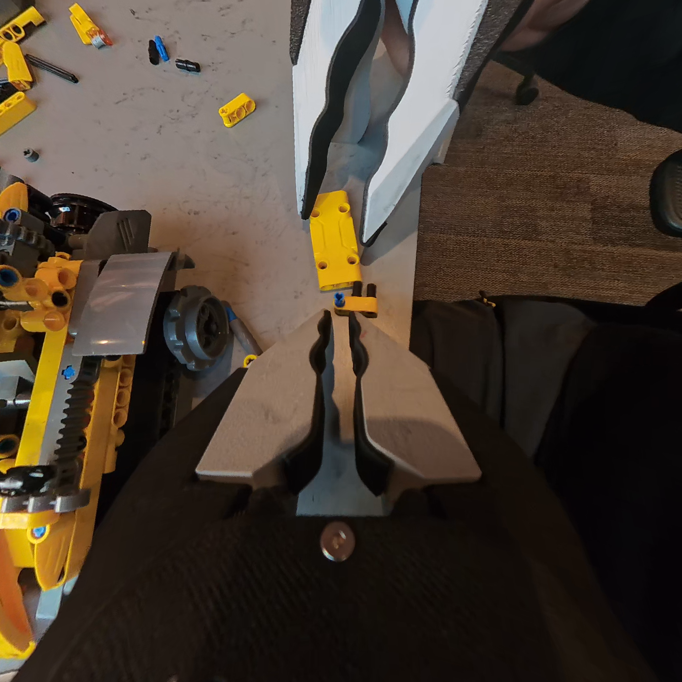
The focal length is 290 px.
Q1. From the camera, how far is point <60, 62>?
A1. About 20.9 cm.

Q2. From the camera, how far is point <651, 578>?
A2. About 13.2 cm.

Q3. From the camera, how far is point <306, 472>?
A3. About 7.3 cm.

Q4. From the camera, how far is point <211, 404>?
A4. About 8.2 cm.

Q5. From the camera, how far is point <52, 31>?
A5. About 21.6 cm.

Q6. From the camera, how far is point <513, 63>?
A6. About 95.1 cm.

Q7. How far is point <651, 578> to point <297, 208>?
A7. About 25.7 cm.

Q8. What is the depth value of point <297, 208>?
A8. About 17.2 cm.

